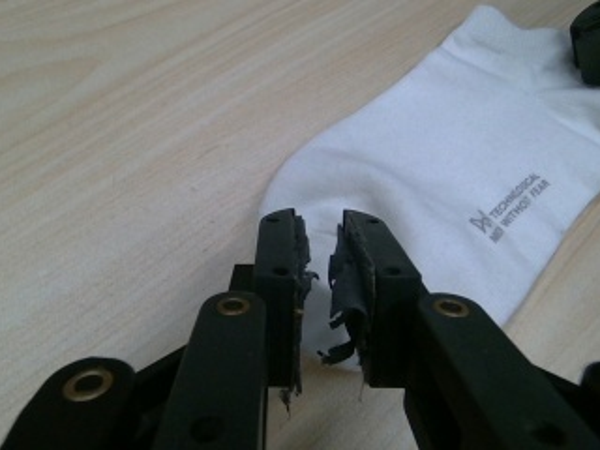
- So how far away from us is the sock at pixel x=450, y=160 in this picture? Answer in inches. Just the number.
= 5.7
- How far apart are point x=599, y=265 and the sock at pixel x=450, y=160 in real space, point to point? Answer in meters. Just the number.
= 0.059
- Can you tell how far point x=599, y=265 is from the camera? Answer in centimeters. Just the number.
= 13.8
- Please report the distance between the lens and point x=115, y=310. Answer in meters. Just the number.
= 0.108
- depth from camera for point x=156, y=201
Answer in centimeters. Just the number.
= 12.5
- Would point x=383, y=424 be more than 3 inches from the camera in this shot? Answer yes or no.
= yes
